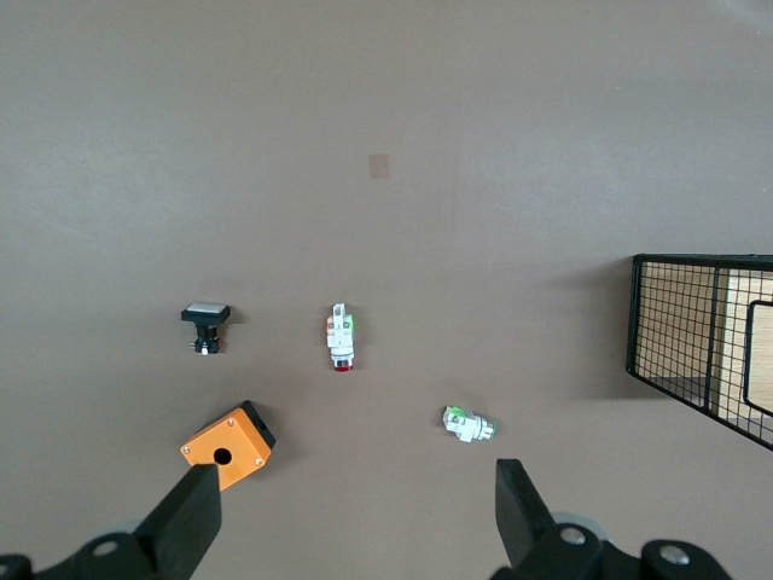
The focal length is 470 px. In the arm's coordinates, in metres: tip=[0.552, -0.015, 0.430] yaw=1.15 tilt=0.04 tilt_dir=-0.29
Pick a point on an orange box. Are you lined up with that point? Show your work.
Orange box: at (237, 441)
Going straight down, the gripper lands at: (380, 300)
Offset right in the picture: about -0.172 m
Offset up in the picture: about -0.155 m
Picture right, in the arm's axes = (cos(yaw), sin(yaw)) = (cos(1.15), sin(1.15)) = (0.408, 0.913)
Picture up, in the arm's axes = (-sin(yaw), cos(yaw)) = (-0.913, 0.408)
Move = offset right * picture right + offset up * picture up = -0.172 * (0.408, 0.913) + (-0.155) * (-0.913, 0.408) = (0.071, -0.220) m
New position = tip + move = (0.552, -0.015) + (0.071, -0.220) = (0.623, -0.235) m
Distance to move = sqrt(0.071^2 + (-0.220)^2) = 0.231 m
Lined up (within 0.02 m)? 0.231 >= 0.02, so no
